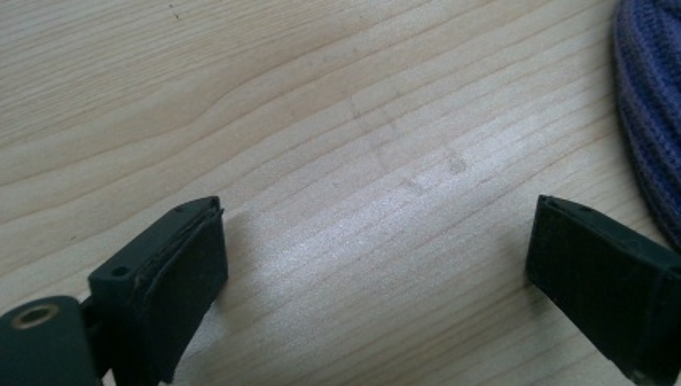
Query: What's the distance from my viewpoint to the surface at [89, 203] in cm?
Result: 10.8
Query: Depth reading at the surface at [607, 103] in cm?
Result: 11.8
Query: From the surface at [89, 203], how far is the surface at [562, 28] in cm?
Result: 17.5
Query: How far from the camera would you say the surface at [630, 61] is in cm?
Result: 11.6
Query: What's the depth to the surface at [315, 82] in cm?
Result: 12.1
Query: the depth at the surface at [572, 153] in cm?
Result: 11.2
